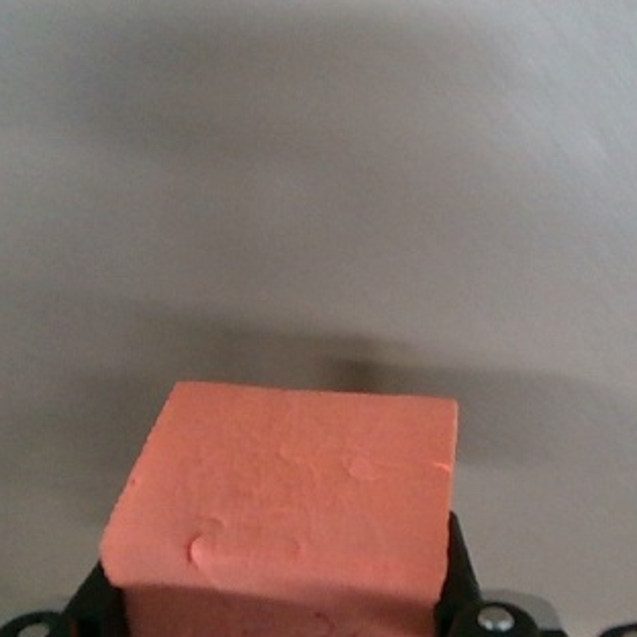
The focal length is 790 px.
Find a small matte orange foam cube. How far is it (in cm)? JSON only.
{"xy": [278, 533], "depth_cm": 13.0}
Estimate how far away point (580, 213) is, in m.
0.201
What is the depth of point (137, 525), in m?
0.132
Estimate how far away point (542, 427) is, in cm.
21.6
